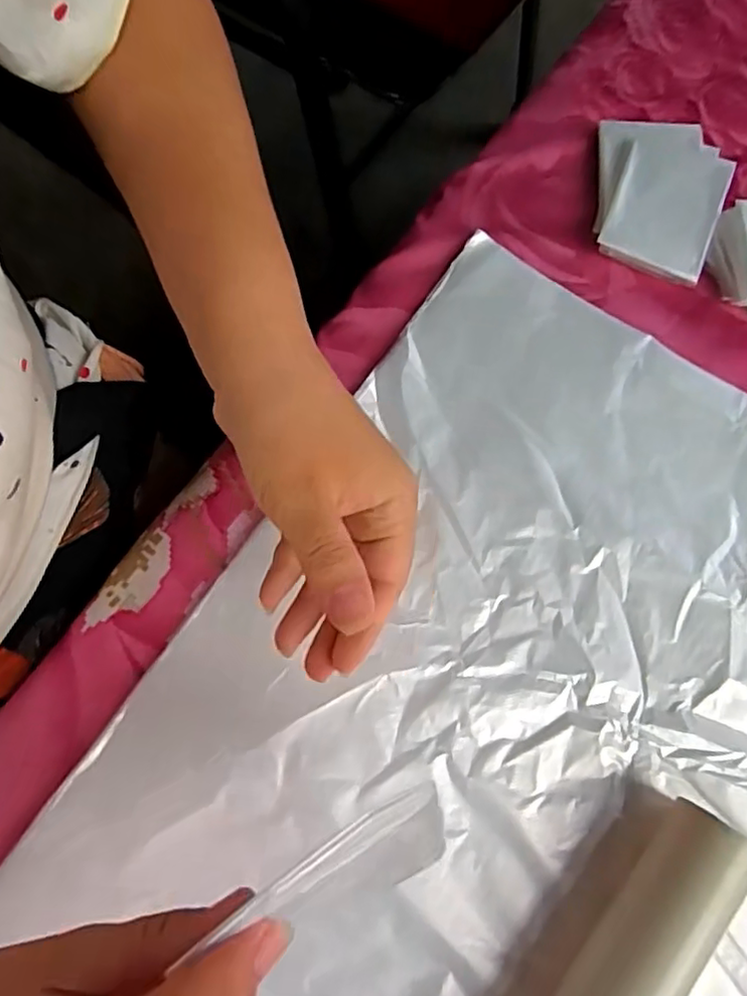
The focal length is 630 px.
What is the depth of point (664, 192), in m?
0.379
